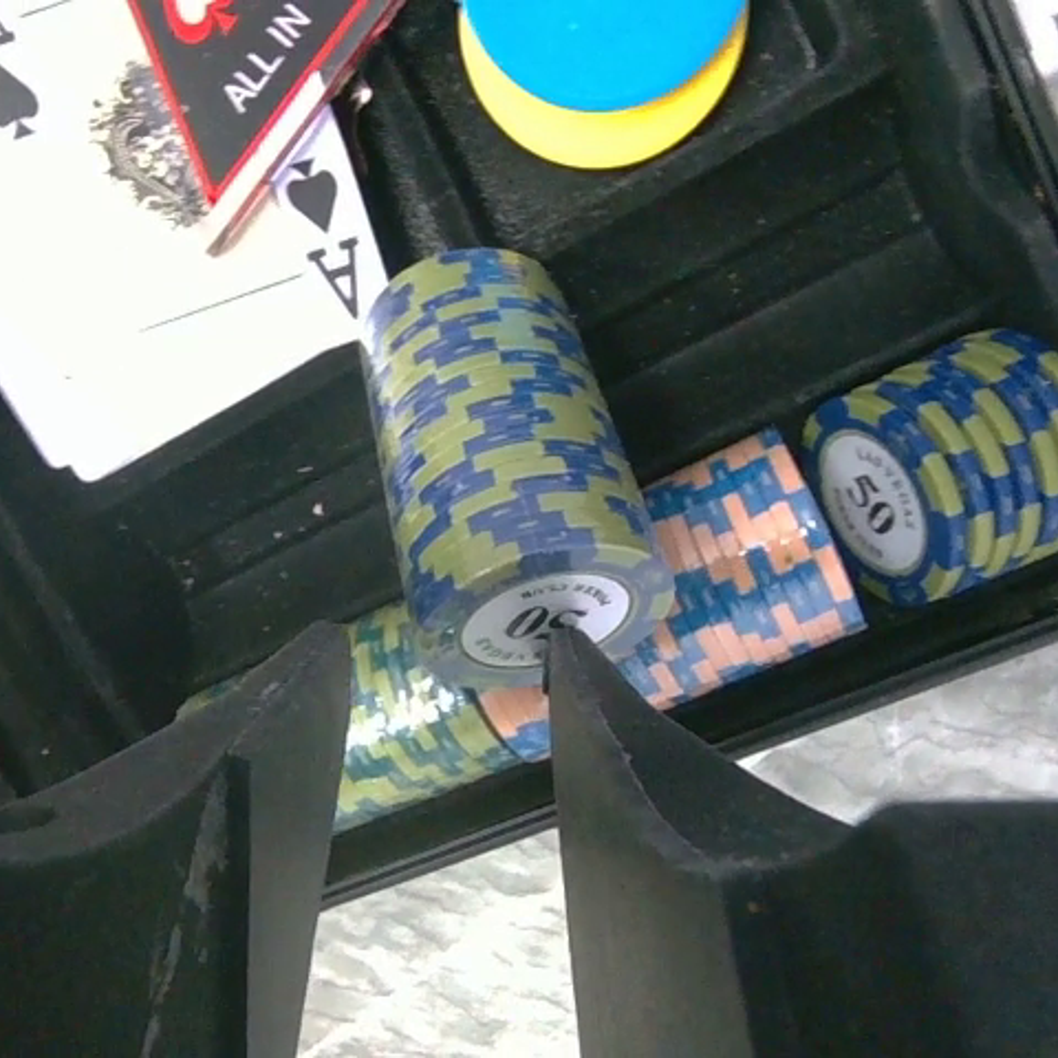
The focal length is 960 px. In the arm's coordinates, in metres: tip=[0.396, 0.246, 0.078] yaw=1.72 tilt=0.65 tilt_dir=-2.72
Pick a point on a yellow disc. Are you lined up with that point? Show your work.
Yellow disc: at (576, 137)
Going straight down, the gripper lands at: (443, 644)
Error right in the image ~ 0.013 m
Error up in the image ~ 0.080 m
Image right, in the arm's axes = (cos(yaw), sin(yaw)) = (cos(1.72), sin(1.72)) = (-0.149, 0.989)
Image up, in the arm's axes = (-sin(yaw), cos(yaw)) = (-0.989, -0.149)
Move = error right * image right + error up * image up = 0.013 * (-0.149, 0.989) + 0.080 * (-0.989, -0.149) = (-0.081, 0.001) m
New position = tip + move = (0.396, 0.246) + (-0.081, 0.001) = (0.315, 0.247) m
Length of the move = sqrt((-0.081)**2 + 0.001**2) = 0.081 m
Lined up (within 0.02 m)? 0.081 >= 0.02, so no
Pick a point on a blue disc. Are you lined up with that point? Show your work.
Blue disc: at (596, 54)
Going straight down, the gripper lands at: (443, 644)
Error right in the image ~ 0.017 m
Error up in the image ~ 0.093 m
Image right, in the arm's axes = (cos(yaw), sin(yaw)) = (cos(1.72), sin(1.72)) = (-0.149, 0.989)
Image up, in the arm's axes = (-sin(yaw), cos(yaw)) = (-0.989, -0.149)
Move = error right * image right + error up * image up = 0.017 * (-0.149, 0.989) + 0.093 * (-0.989, -0.149) = (-0.095, 0.003) m
New position = tip + move = (0.396, 0.246) + (-0.095, 0.003) = (0.301, 0.249) m
Length of the move = sqrt((-0.095)**2 + 0.003**2) = 0.095 m
Lined up (within 0.02 m)? 0.095 >= 0.02, so no
